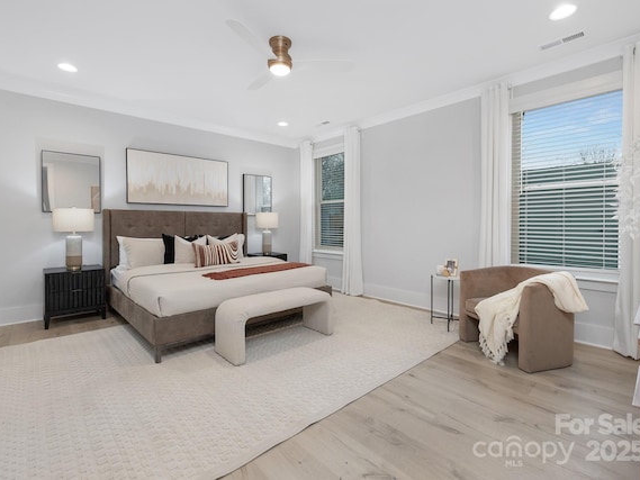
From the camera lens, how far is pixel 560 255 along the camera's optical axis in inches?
138

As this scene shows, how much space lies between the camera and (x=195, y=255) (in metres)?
4.21

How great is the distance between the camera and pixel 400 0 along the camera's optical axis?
2380mm

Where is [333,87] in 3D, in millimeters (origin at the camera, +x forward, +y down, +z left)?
(3859, -1835, -157)

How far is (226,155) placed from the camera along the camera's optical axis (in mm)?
5427

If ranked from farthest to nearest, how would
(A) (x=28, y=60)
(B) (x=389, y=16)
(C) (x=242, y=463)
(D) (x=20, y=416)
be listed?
(A) (x=28, y=60) → (B) (x=389, y=16) → (D) (x=20, y=416) → (C) (x=242, y=463)

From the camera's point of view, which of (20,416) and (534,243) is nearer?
(20,416)

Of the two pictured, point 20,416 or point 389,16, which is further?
point 389,16

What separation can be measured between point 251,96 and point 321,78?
1005mm

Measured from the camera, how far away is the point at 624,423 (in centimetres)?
199

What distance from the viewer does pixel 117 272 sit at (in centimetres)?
392

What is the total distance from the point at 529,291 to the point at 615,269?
4.41 ft

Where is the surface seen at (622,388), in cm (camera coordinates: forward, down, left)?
(239, 108, -219)

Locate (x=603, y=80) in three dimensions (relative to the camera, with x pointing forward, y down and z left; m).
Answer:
(3.12, -1.52, -2.69)

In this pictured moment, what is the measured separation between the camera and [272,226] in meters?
5.61

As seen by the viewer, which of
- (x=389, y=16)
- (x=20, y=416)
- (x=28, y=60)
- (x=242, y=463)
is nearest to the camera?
(x=242, y=463)

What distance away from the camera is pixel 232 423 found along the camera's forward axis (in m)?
1.93

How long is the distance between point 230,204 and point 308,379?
12.4 ft

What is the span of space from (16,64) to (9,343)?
282 centimetres

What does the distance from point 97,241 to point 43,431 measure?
9.88 ft

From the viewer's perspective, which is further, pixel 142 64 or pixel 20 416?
pixel 142 64

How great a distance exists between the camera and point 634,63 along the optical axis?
2887 mm

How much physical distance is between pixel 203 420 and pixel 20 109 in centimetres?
419
